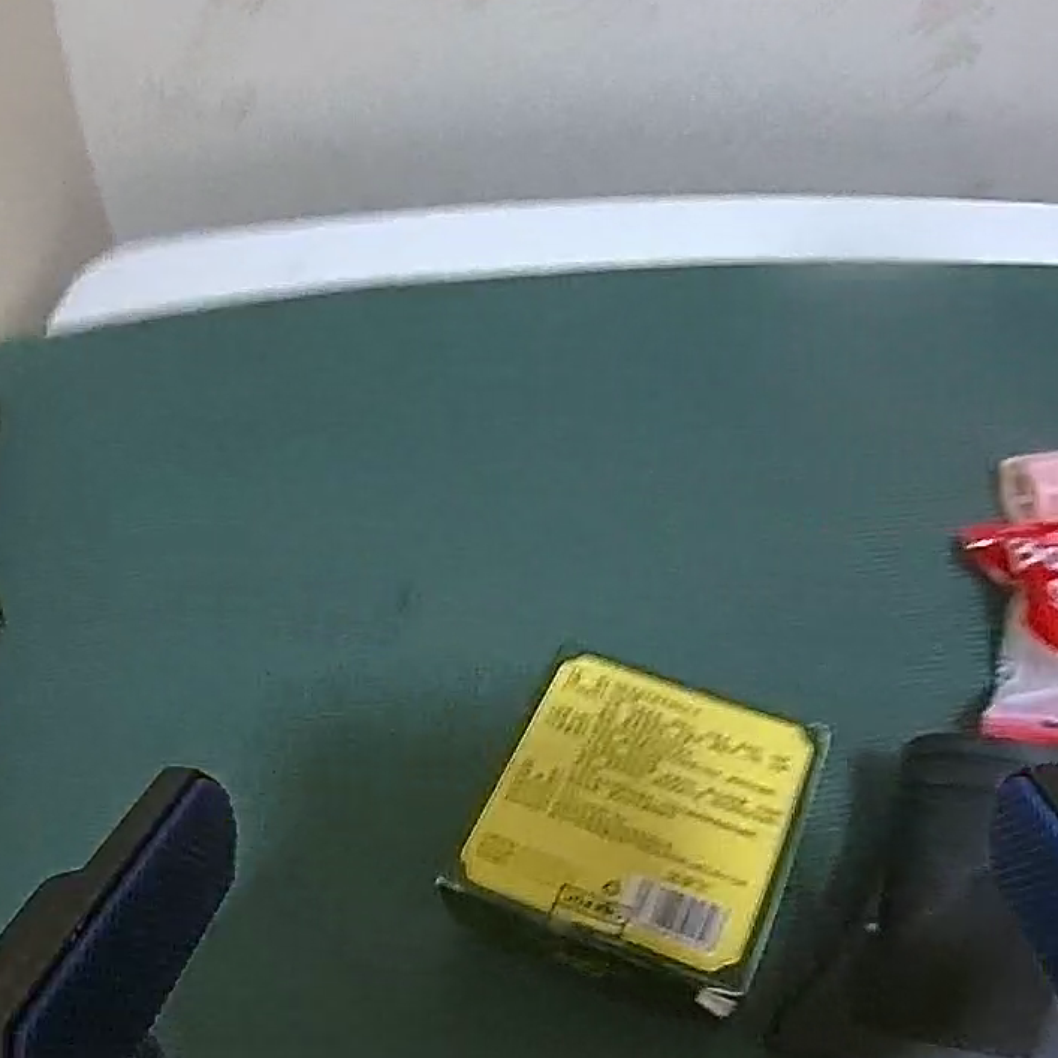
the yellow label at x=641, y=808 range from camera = 7.1 in
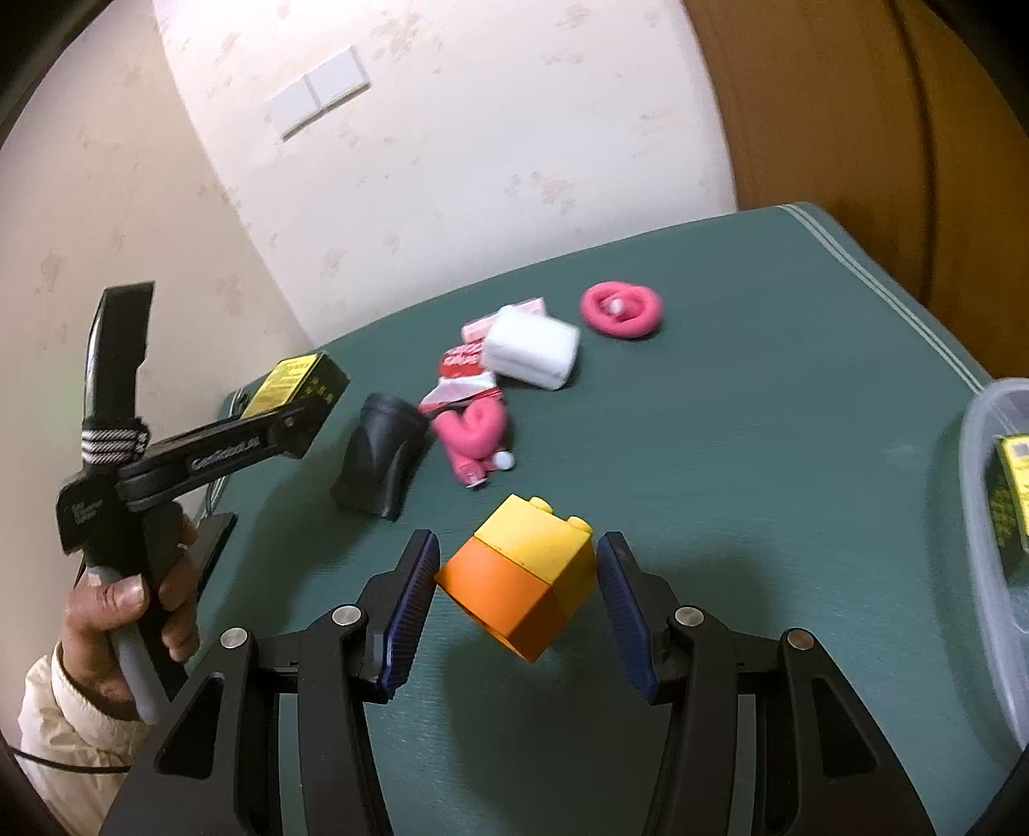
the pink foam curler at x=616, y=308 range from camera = 10.6 in
